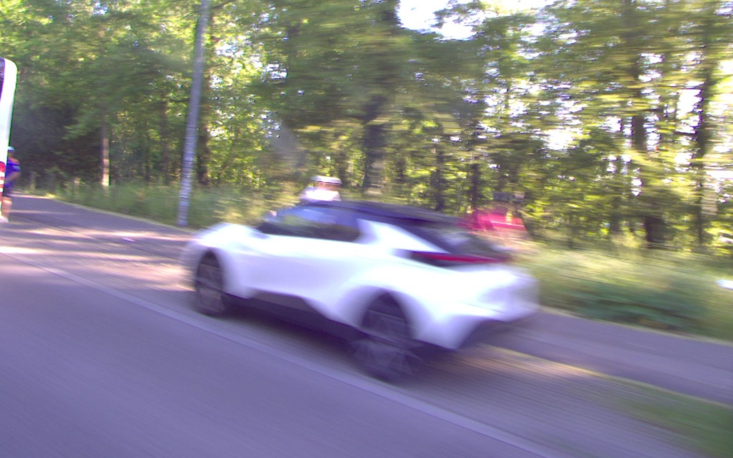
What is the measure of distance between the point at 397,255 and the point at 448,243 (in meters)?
0.48

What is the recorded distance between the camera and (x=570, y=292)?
28.0 ft

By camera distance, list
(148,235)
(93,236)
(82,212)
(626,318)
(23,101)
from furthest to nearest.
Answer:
1. (82,212)
2. (148,235)
3. (93,236)
4. (626,318)
5. (23,101)

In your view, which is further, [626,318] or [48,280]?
[626,318]

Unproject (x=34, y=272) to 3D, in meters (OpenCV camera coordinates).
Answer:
(-4.82, 0.60, 7.98)

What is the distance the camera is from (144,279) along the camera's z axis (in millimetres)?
8271

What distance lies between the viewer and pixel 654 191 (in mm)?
17120

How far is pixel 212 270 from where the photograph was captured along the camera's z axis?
6.39m

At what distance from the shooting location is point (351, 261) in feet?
16.7

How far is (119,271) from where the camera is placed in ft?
28.8

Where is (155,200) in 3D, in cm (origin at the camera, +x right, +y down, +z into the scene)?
(-619, -84, 1584)

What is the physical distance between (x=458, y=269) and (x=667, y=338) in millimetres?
4600

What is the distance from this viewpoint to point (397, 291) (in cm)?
465

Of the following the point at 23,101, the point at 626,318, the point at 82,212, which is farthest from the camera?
the point at 82,212

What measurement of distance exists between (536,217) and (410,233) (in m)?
24.8

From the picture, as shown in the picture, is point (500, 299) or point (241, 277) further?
point (241, 277)

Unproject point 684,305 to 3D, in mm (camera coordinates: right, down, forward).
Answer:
(4847, 1134, 7641)

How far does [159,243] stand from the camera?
12.2 meters

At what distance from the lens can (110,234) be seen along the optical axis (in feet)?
42.3

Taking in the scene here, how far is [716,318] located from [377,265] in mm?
5912

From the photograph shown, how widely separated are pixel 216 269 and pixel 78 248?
5.84 meters

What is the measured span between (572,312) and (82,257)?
28.3ft
